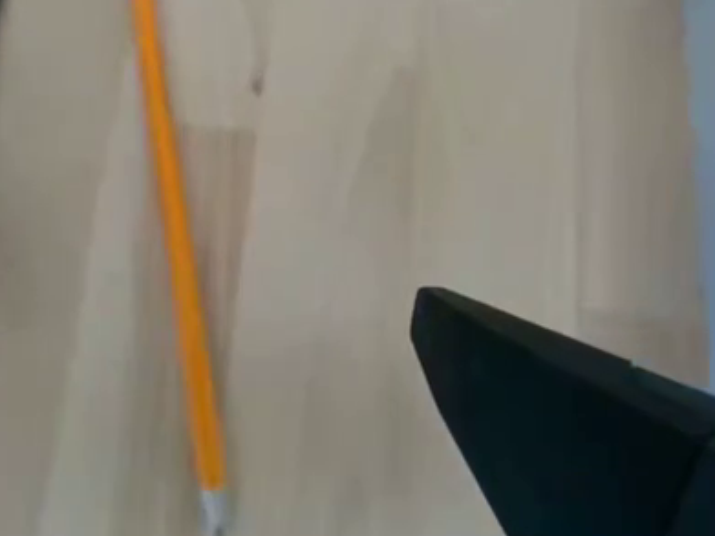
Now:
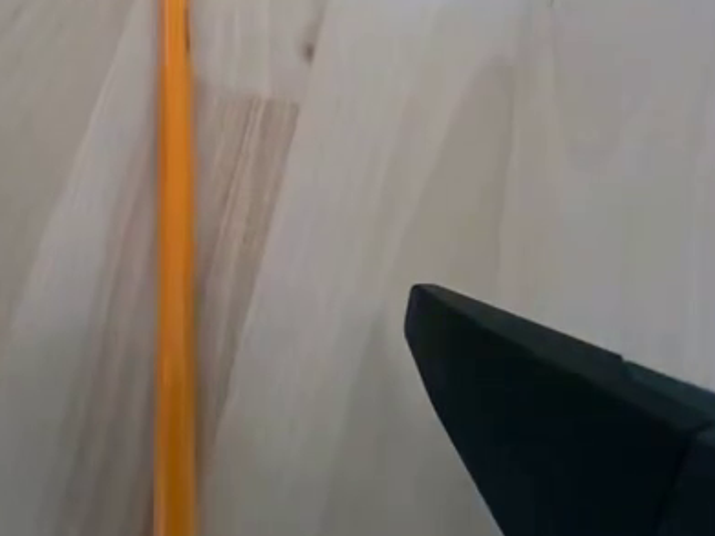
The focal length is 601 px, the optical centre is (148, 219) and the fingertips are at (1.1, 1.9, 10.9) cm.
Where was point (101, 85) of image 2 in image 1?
[109, 138]
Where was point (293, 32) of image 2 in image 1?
[243, 71]
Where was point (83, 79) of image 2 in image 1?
[95, 136]
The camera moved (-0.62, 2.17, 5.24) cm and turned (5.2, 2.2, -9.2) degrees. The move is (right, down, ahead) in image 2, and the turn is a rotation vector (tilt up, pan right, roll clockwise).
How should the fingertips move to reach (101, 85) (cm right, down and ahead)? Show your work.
Same point in image 1: (109, 138)
Lens distortion: small
Corrected for the turn = (109, 138) rotated by (-5.2, -2.2, 9.2) degrees = (95, 186)
Shift in y = 186 - 85 = 101 px
Pixels from centre = 186 - 219 = -33 px
Depth = (focal length · move down - pixels from centre · move ahead) / shift = (601 · 2.17 - (-33) · 5.24) / 101 = (1304.17 - (-172.92)) / 101 = 1477.09 / 101 = 14.6 cm
Right of the camera = (x - centre x) · depth / focal length = (101 - 148) · 14.6 / 601 = -1.1 cm
Down from the camera = (y - centre y) · depth / focal length = (85 - 219) · 14.6 / 601 = -3.3 cm
From the fingertips = (right, down, depth) - fingertips = (-1.1, -3.3, 14.6) - (1.1, 1.9, 10.9) = (-2.2, -5.2, 3.7) cm
If I closed now, would that point be between the fingertips? no
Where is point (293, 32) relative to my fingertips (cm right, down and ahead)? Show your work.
Same point in image 1: (243, 71)
Lens distortion: small
Corrected for the turn = (243, 71) rotated by (-5.2, -2.2, 9.2) degrees = (236, 143)
Shift in y = 143 - 32 = 111 px
Pixels from centre = 143 - 219 = -76 px
Depth = (focal length · move down - pixels from centre · move ahead) / shift = (601 · 2.17 - (-76) · 5.24) / 111 = (1304.17 - (-398.24)) / 111 = 1702.41 / 111 = 15.3 cm
Right of the camera = (x - centre x) · depth / focal length = (293 - 148) · 15.3 / 601 = 3.7 cm
Down from the camera = (y - centre y) · depth / focal length = (32 - 219) · 15.3 / 601 = -4.8 cm
From the fingertips = (right, down, depth) - fingertips = (3.7, -4.8, 15.3) - (1.1, 1.9, 10.9) = (2.6, -6.7, 4.4) cm
If I closed now, would that point be between the fingertips? no
